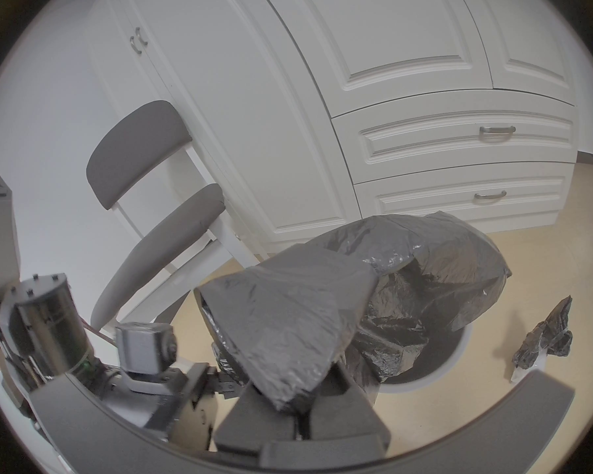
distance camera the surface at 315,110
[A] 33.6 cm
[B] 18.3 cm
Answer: A
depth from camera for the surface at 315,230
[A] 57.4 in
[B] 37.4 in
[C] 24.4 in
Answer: C
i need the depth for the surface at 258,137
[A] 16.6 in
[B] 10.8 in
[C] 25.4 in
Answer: A
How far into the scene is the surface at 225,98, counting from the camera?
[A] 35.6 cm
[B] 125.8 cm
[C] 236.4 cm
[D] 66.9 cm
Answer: A
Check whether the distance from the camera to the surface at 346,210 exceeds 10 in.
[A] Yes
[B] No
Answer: A
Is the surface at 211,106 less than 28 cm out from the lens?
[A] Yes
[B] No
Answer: B
